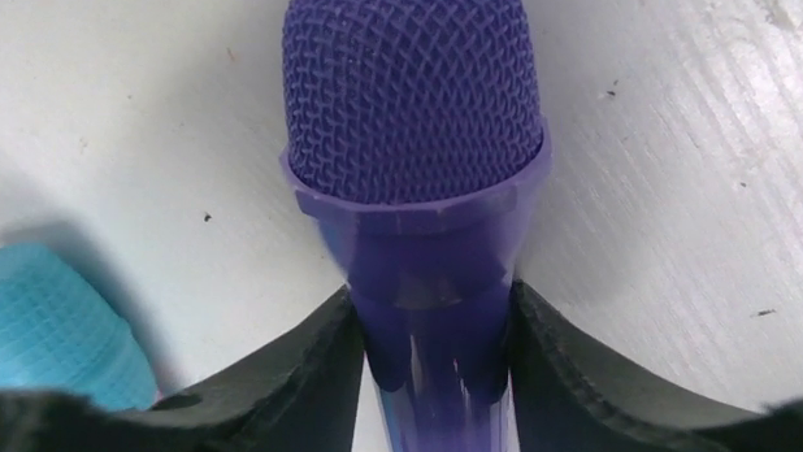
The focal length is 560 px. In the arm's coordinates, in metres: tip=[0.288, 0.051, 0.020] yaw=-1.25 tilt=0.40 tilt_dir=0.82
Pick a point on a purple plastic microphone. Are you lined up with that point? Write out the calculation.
Purple plastic microphone: at (415, 161)
Going straight down, the gripper lands at: (431, 285)
Gap right in the image ≈ 0.004 m
Gap up in the image ≈ 0.049 m
Image right, in the arm's axes = (cos(yaw), sin(yaw)) = (cos(-1.25), sin(-1.25)) = (0.315, -0.949)
Image up, in the arm's axes = (-sin(yaw), cos(yaw)) = (0.949, 0.315)
Move = gap right * image right + gap up * image up = 0.004 * (0.315, -0.949) + 0.049 * (0.949, 0.315) = (0.048, 0.012) m
Goal = tip + move = (0.288, 0.051) + (0.048, 0.012) = (0.336, 0.063) m
Distance to move = sqrt(0.048^2 + 0.012^2) = 0.049 m
Lined up (within 0.02 m)? 0.049 >= 0.02, so no
